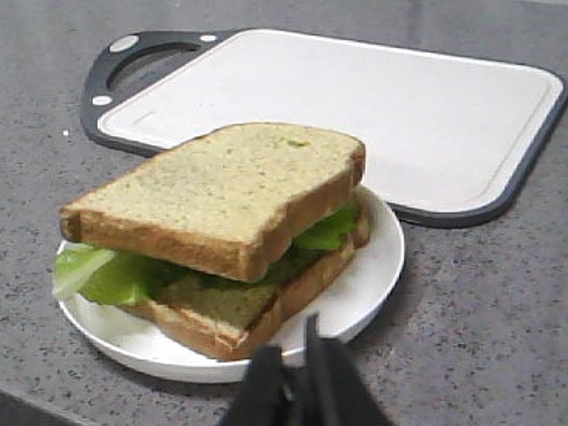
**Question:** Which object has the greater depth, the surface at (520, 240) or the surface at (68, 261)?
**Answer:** The surface at (520, 240).

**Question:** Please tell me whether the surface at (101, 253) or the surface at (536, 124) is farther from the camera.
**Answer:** The surface at (536, 124).

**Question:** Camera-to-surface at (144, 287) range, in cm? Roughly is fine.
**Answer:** 37 centimetres.

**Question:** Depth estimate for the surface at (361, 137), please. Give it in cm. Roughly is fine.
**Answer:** 53 centimetres.

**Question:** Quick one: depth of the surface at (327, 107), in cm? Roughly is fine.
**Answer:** 57 centimetres.

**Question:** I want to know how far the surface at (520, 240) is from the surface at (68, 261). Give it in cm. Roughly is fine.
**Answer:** 24 centimetres.

